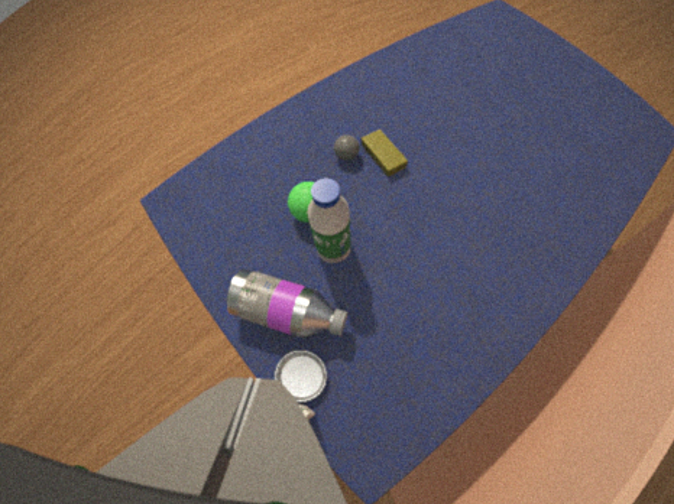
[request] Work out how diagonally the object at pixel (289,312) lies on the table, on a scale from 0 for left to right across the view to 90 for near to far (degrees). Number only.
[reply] 18
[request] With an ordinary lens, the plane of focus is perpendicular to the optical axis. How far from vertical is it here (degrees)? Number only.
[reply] 66
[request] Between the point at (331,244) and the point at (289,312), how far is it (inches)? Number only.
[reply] 3.9
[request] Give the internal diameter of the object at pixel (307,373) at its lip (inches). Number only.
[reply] 2.4
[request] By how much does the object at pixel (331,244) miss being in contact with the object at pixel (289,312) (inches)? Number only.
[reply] 2.0
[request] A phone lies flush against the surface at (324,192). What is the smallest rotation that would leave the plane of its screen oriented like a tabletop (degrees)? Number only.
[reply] 1
